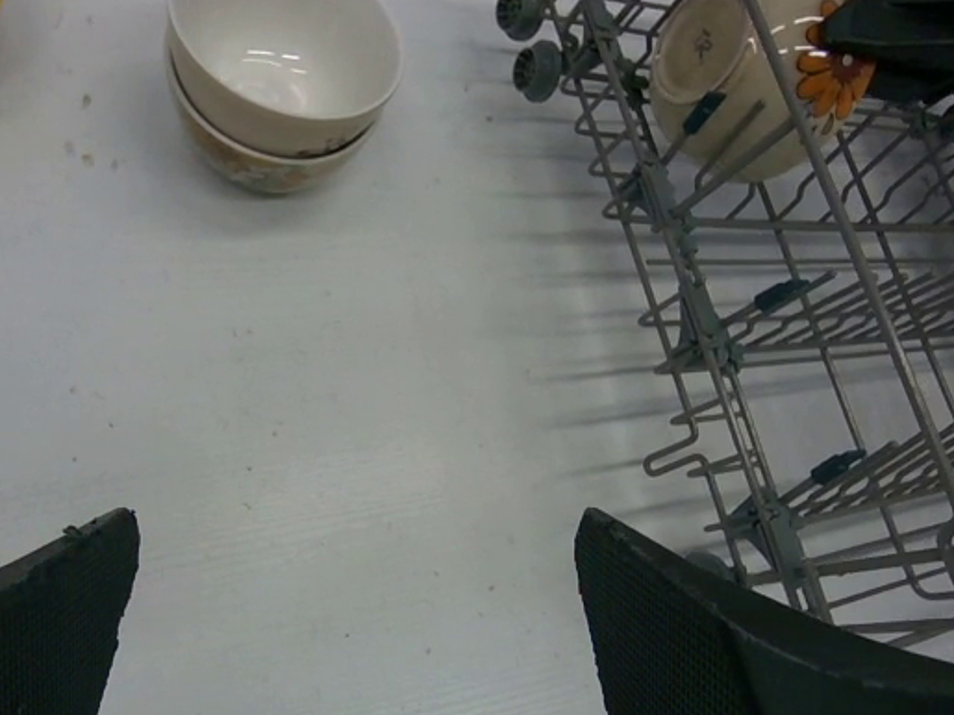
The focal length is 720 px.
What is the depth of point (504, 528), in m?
0.404
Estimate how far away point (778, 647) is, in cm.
7.6
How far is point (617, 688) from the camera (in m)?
0.121
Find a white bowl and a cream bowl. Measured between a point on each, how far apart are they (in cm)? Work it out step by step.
White bowl: at (291, 69), depth ≈ 39.5 cm
Cream bowl: at (262, 173), depth ≈ 37.2 cm
Difference across the image ≈ 6.7 cm
Depth difference = 39.5 − 37.2 = 2.3 cm
Straight-line distance = √(difference across the image² + depth difference²) = √(6.7² + 2.3²) = 7.1 cm
